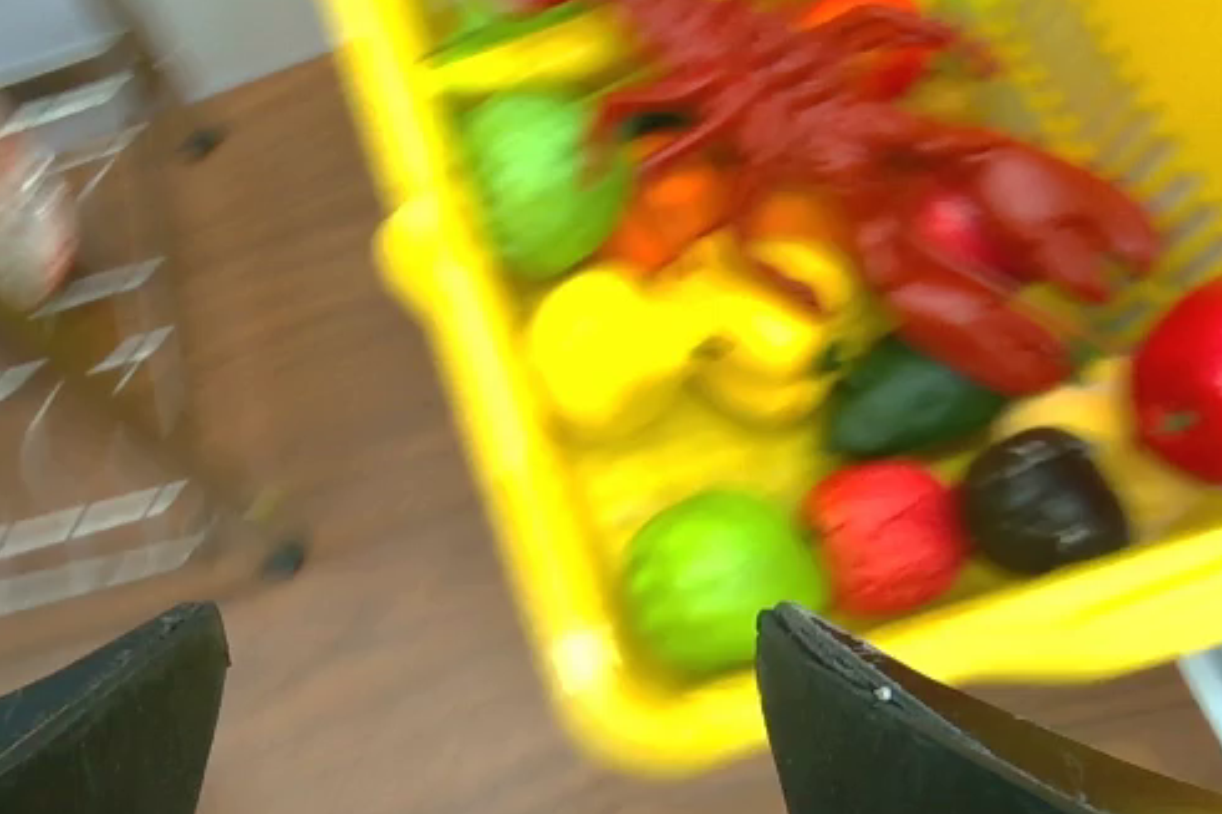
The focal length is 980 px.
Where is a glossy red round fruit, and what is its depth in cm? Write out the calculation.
Pixel: (1200, 372)
Opposite edges: (1199, 287), (1199, 476)
Span in pixels = 476 - 287 = 189 px
True span ≈ 6.4 cm
Depth = focal length × true span / span in pixels = 980 × 6.4 / 189 = 33.2 cm
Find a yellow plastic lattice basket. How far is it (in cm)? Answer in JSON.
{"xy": [1111, 11], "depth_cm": 38.6}
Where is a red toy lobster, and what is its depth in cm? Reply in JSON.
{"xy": [767, 85], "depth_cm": 37.9}
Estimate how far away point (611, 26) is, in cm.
39.0
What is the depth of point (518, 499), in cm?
22.6
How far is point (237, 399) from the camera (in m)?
0.511
